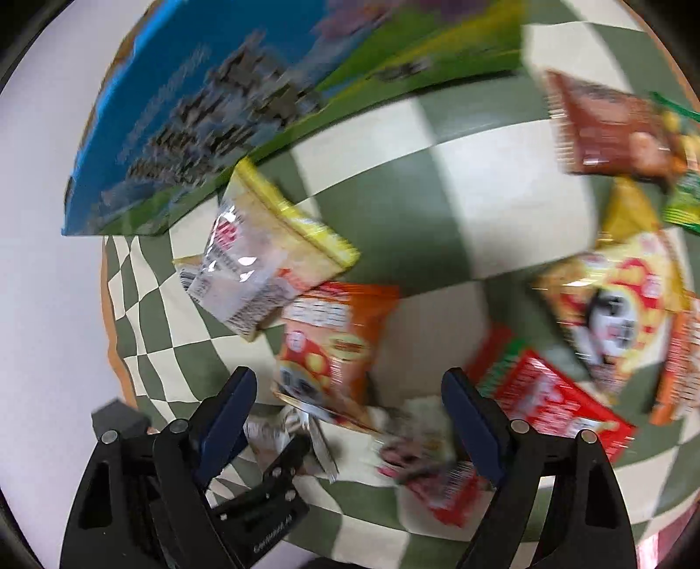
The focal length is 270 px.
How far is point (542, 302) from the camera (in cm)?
10.7
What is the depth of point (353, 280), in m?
0.149
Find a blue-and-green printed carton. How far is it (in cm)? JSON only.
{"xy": [227, 109], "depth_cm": 8.4}
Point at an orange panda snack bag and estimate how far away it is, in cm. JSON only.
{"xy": [332, 354], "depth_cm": 14.4}
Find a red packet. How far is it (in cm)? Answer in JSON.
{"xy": [555, 403], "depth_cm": 11.0}
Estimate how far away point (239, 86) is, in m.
0.073
